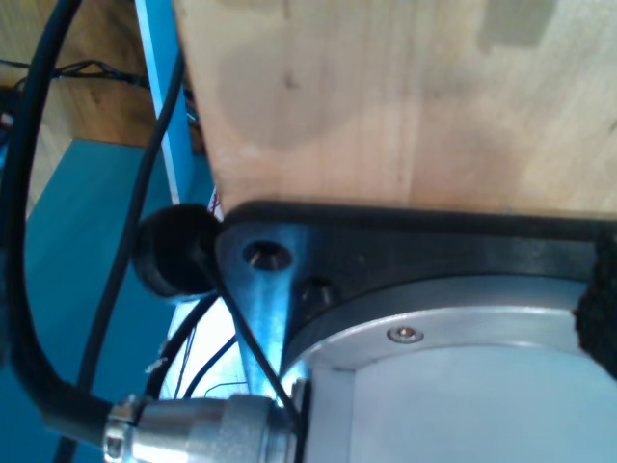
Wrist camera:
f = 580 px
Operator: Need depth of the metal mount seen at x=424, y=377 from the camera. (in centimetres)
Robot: 13.5 cm from the camera.
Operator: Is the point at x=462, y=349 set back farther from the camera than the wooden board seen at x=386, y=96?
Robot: Yes
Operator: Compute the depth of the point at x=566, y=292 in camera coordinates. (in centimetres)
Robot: Somewhere near 12.6 cm.
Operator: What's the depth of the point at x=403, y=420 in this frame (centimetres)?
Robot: Looks like 13.1 cm.
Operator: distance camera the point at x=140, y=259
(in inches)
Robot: 5.9 in or so.
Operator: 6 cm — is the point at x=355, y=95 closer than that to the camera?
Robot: No
